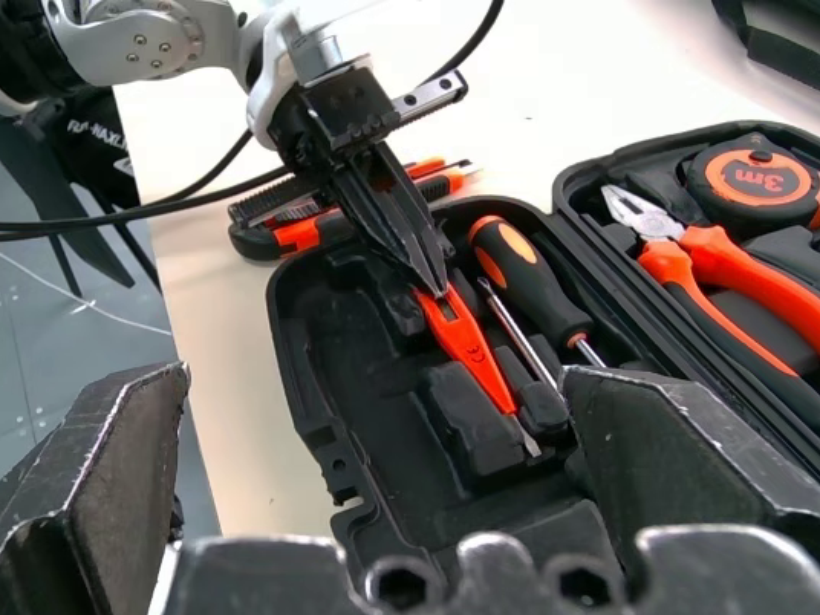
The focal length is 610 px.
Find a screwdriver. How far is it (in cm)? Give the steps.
Position in the image: (511, 260)
Edges: (522, 309), (557, 280)
Span in pixels = sqrt((557 - 522)^2 + (309 - 280)^2) = 45 px
True span ≈ 2.0 cm
Distance = focal length * true span / span in pixels = 610 * 2.0 / 45 = 27.1 cm
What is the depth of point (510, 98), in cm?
42.2
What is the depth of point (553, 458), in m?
0.219
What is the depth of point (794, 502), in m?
0.058
